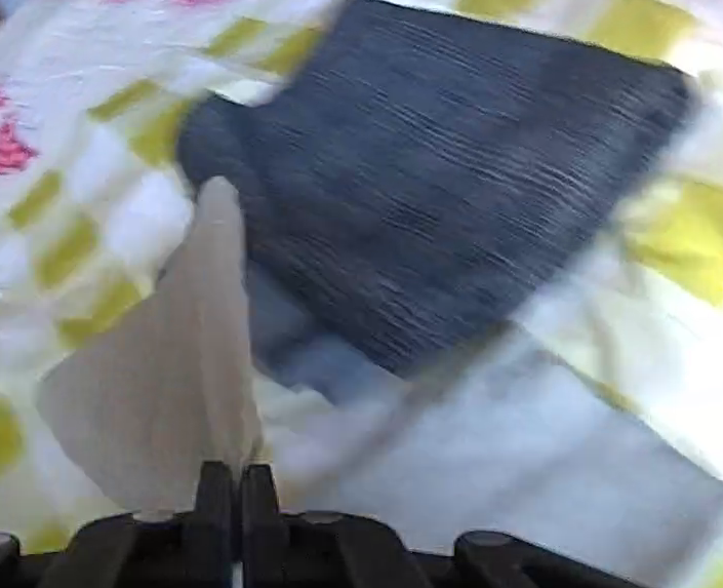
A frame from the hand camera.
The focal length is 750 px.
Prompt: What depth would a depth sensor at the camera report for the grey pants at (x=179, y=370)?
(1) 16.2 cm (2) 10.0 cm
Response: (1) 16.2 cm

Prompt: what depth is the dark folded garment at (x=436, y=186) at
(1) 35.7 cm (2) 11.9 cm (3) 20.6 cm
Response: (1) 35.7 cm

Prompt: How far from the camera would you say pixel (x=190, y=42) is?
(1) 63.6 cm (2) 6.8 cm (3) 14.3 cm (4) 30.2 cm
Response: (1) 63.6 cm

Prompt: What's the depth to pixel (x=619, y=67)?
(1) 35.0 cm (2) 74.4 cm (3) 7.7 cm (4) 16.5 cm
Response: (1) 35.0 cm

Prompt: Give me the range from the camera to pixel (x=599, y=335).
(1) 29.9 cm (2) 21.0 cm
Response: (1) 29.9 cm

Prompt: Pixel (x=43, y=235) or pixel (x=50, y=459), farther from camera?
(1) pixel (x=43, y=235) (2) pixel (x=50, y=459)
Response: (1) pixel (x=43, y=235)

